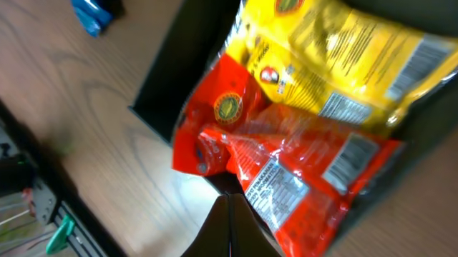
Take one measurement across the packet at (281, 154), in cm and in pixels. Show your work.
Physical span ~ 9.3 cm
Edges: (239, 124), (350, 203)
Apparent span = sqrt((350 - 239)**2 + (203 - 124)**2) = 136 px
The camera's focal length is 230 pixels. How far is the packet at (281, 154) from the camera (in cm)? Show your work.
Distance from the camera = focal length * physical span / apparent span = 230 * 9.3 / 136 = 15.7 cm
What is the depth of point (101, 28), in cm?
32.4
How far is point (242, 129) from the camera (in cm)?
18.4
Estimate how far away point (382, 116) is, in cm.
16.6
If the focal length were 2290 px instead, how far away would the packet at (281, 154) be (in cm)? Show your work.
Distance from the camera = focal length * physical span / apparent span = 2290 * 9.3 / 136 = 156.6 cm
